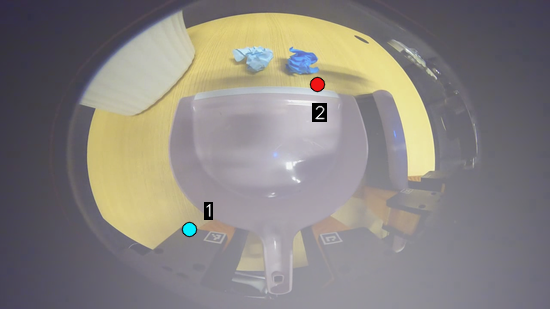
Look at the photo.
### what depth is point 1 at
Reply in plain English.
Along the camera's viewing axis, point 1 is 76 mm out.

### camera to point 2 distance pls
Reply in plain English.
The camera sees point 2 at a depth of 168 mm.

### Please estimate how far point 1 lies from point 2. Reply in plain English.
Measured point to point, point 1 and point 2 are 244 mm apart.

